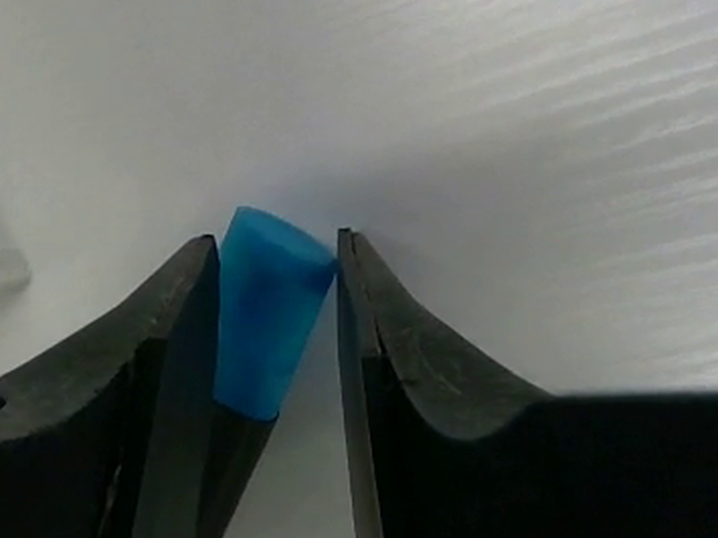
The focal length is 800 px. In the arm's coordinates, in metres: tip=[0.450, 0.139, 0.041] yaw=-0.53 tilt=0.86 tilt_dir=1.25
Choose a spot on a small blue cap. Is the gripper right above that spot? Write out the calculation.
Small blue cap: pixel (276, 272)
Going straight down, the gripper lands at: (277, 254)
Error right in the image ≈ 0.000 m
Error up in the image ≈ -0.004 m
Image right, in the arm's axes = (cos(yaw), sin(yaw)) = (cos(-0.53), sin(-0.53)) = (0.863, -0.506)
Image up, in the arm's axes = (-sin(yaw), cos(yaw)) = (0.506, 0.863)
Move = error right · image right + error up · image up = 0.000 · (0.863, -0.506) + (-0.004) · (0.506, 0.863) = (-0.002, -0.003) m
Goal = tip + move = (0.450, 0.139) + (-0.002, -0.003) = (0.448, 0.136) m
Length of the move = √((-0.002)² + (-0.003)²) = 0.004 m
Lined up (within 0.02 m)? 0.004 < 0.02, so yes
